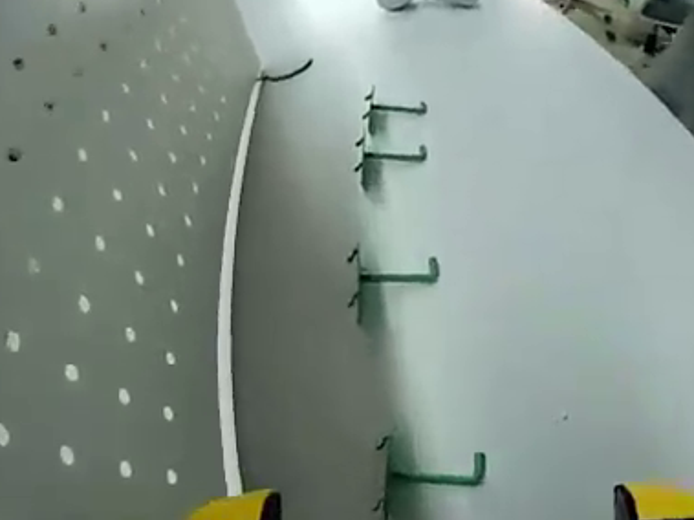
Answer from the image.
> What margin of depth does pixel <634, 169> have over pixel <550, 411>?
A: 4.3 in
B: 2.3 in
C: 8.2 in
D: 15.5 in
B
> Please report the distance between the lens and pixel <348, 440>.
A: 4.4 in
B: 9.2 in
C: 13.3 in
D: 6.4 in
D
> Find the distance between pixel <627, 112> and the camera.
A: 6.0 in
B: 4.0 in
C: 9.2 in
C
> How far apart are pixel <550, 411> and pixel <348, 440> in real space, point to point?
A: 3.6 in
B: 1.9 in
A
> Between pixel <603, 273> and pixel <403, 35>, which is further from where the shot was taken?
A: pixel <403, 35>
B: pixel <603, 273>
A
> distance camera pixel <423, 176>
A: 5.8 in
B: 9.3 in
B
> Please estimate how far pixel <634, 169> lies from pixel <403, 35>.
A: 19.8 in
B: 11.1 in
B
